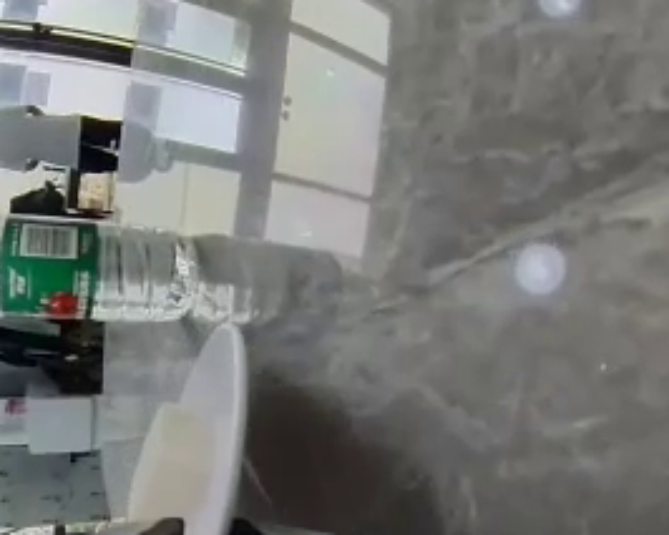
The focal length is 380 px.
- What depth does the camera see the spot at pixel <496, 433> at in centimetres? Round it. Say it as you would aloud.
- nine centimetres
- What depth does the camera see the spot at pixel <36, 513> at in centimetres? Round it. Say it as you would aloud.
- two hundred six centimetres
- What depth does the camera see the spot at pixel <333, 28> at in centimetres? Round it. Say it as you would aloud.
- fifteen centimetres
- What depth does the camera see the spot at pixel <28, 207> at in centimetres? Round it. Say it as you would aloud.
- two hundred seventeen centimetres
